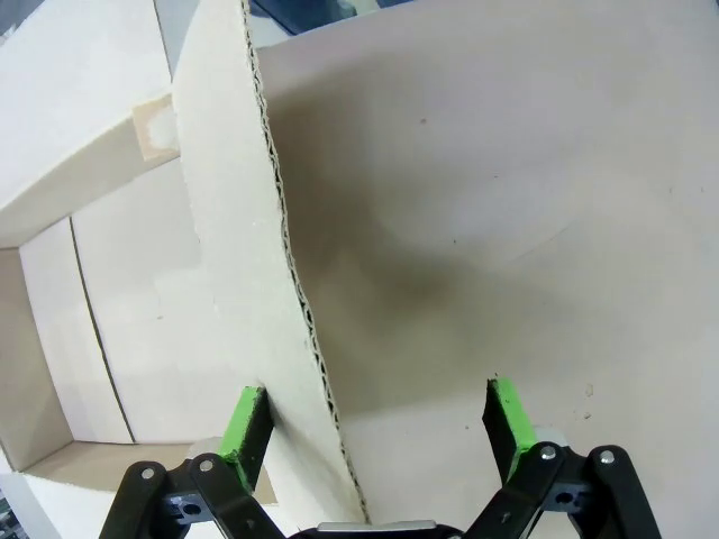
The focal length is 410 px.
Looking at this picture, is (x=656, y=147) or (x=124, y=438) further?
(x=124, y=438)

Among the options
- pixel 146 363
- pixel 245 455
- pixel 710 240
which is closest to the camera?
pixel 245 455

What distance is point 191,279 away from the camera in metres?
0.310

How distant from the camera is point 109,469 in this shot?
29.6cm

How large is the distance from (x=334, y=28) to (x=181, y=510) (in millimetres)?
305

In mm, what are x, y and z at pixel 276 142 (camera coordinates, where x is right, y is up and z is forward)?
(-61, 101, 284)

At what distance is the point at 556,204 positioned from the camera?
0.250 meters

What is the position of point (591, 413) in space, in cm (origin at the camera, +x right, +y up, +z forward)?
(17.5, -10.2, 26.2)

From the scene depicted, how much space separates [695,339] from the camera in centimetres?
23.7

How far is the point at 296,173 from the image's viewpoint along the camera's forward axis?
0.284 m

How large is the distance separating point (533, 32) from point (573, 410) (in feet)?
0.917

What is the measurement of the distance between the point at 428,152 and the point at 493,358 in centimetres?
15.0

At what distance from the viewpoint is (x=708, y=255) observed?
0.227 metres

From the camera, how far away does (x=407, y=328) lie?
0.282m

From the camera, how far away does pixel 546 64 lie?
238 millimetres

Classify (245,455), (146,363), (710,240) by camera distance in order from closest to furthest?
(245,455) → (710,240) → (146,363)

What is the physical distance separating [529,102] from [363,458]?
0.294 meters

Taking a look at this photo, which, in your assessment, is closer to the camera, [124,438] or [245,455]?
[245,455]

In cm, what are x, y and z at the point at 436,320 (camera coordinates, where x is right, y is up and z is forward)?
(5.3, -2.9, 27.7)

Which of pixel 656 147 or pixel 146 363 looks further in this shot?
pixel 146 363

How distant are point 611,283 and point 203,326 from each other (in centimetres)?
31.3

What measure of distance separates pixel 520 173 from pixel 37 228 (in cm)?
45.6

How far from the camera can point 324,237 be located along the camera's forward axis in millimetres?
286
